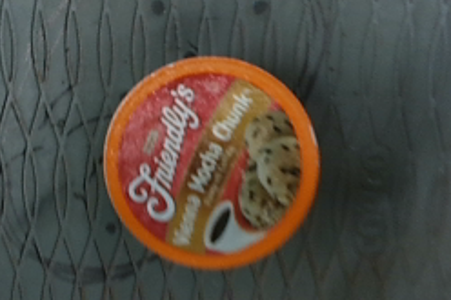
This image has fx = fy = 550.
- gripper opening for the lid located at column 211, row 153: 2 in
- the lid located at column 211, row 153 distance to camera: 5 in
